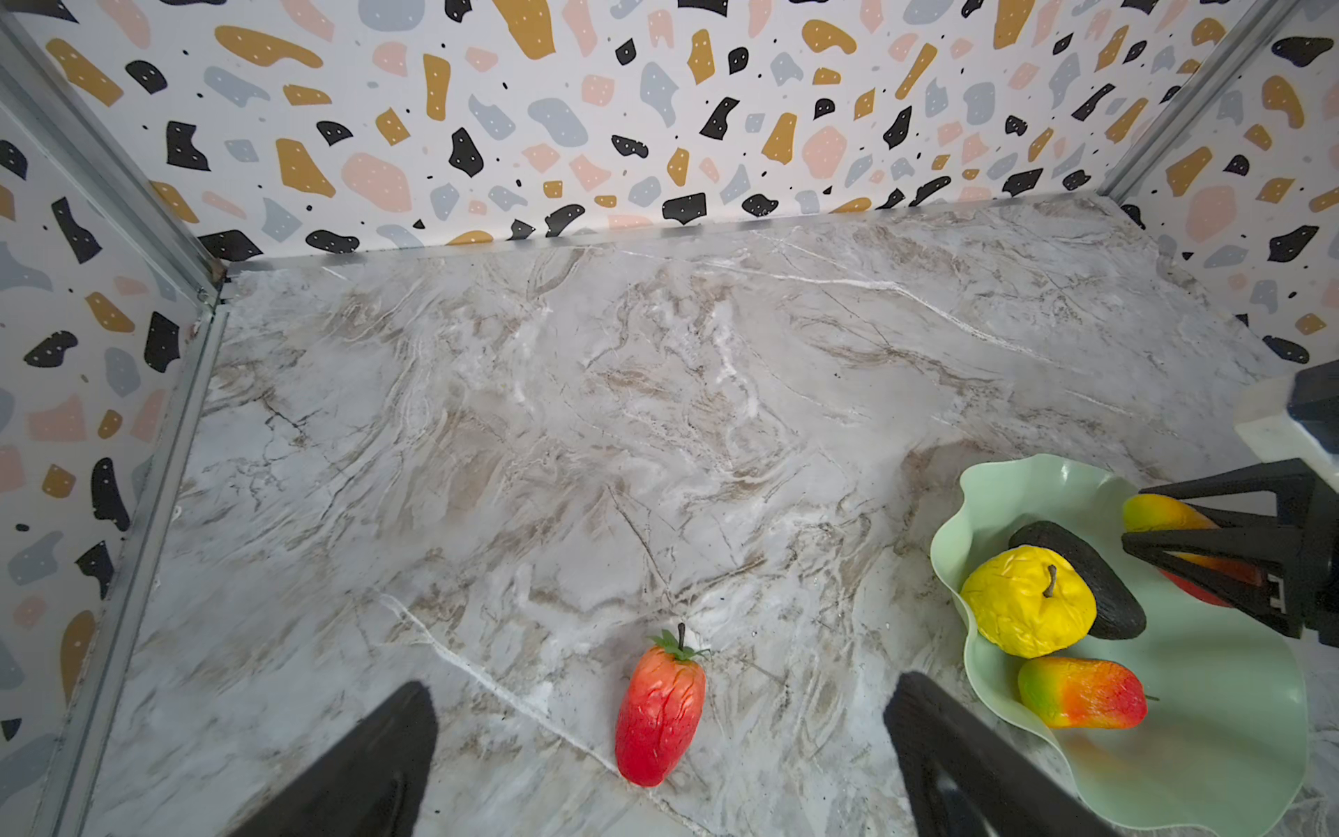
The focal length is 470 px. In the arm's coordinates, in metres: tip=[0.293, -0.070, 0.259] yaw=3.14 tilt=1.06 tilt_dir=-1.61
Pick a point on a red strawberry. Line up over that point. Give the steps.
Red strawberry: at (667, 690)
Going straight down, the gripper lands at: (628, 752)
Offset right in the picture ≈ 0.021 m
Offset up in the picture ≈ 0.029 m
Picture right, in the arm's axes = (cos(yaw), sin(yaw)) = (cos(3.14), sin(3.14)) = (-1.000, 0.002)
Picture up, in the arm's axes = (-sin(yaw), cos(yaw)) = (-0.002, -1.000)
Move = offset right * picture right + offset up * picture up = 0.021 * (-1.000, 0.002) + 0.029 * (-0.002, -1.000) = (-0.021, -0.029) m
Target = tip + move = (0.293, -0.070) + (-0.021, -0.029) = (0.272, -0.099) m
Length of the move = sqrt((-0.021)^2 + (-0.029)^2) = 0.036 m
Already lined up (within 0.02 m)? 0.036 >= 0.02, so no
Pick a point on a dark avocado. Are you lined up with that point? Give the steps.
Dark avocado: at (1118, 623)
Going straight down, the gripper lands at: (628, 752)
Offset right in the picture ≈ 0.335 m
Offset up in the picture ≈ 0.069 m
Picture right, in the arm's axes = (cos(yaw), sin(yaw)) = (cos(3.14), sin(3.14)) = (-1.000, 0.002)
Picture up, in the arm's axes = (-sin(yaw), cos(yaw)) = (-0.002, -1.000)
Move = offset right * picture right + offset up * picture up = 0.335 * (-1.000, 0.002) + 0.069 * (-0.002, -1.000) = (-0.335, -0.068) m
Target = tip + move = (0.293, -0.070) + (-0.335, -0.068) = (-0.042, -0.138) m
Length of the move = sqrt((-0.335)^2 + (-0.068)^2) = 0.342 m
Lined up (within 0.02 m)? 0.342 >= 0.02, so no
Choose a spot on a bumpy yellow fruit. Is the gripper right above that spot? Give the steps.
Bumpy yellow fruit: at (1029, 600)
Going straight down, the gripper lands at: (628, 752)
Offset right in the picture ≈ 0.257 m
Offset up in the picture ≈ 0.075 m
Picture right, in the arm's axes = (cos(yaw), sin(yaw)) = (cos(3.14), sin(3.14)) = (-1.000, 0.002)
Picture up, in the arm's axes = (-sin(yaw), cos(yaw)) = (-0.002, -1.000)
Move = offset right * picture right + offset up * picture up = 0.257 * (-1.000, 0.002) + 0.075 * (-0.002, -1.000) = (-0.257, -0.074) m
Target = tip + move = (0.293, -0.070) + (-0.257, -0.074) = (0.036, -0.144) m
Length of the move = sqrt((-0.257)^2 + (-0.074)^2) = 0.267 m
Lined up (within 0.02 m)? 0.267 >= 0.02, so no
